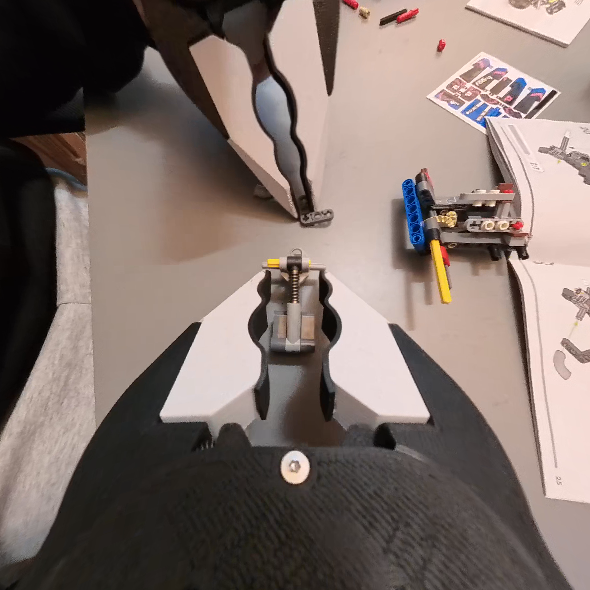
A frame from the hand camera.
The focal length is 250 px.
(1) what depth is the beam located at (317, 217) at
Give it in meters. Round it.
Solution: 0.18 meters
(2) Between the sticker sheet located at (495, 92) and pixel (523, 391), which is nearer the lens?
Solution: Pixel (523, 391)
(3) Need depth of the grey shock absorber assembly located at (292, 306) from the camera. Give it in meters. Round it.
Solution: 0.13 meters
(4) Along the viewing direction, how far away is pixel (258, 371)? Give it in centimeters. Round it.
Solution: 7 centimeters
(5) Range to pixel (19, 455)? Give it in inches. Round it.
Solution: 7 inches
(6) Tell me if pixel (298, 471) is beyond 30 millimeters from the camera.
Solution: Yep
